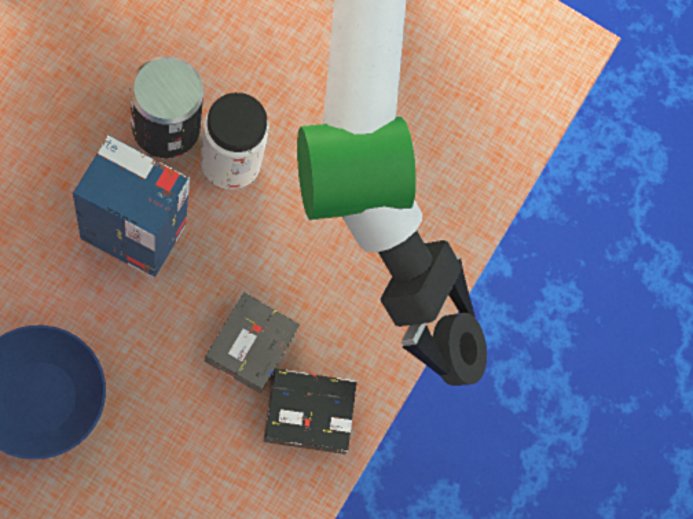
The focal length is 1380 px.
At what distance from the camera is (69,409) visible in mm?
1395

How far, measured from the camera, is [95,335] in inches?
56.05

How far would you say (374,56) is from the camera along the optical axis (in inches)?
46.74

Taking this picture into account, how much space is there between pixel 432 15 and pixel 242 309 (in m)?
0.417

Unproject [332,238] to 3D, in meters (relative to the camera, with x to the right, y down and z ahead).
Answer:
(-0.016, -0.023, 1.487)

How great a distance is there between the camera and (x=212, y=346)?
1.407m

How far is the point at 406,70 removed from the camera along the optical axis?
1.553 meters

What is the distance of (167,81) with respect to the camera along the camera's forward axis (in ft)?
4.569

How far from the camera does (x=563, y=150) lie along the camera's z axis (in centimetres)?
231.0

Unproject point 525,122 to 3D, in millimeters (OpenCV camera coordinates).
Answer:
(201, -154, 1555)

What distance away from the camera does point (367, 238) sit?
1215 mm
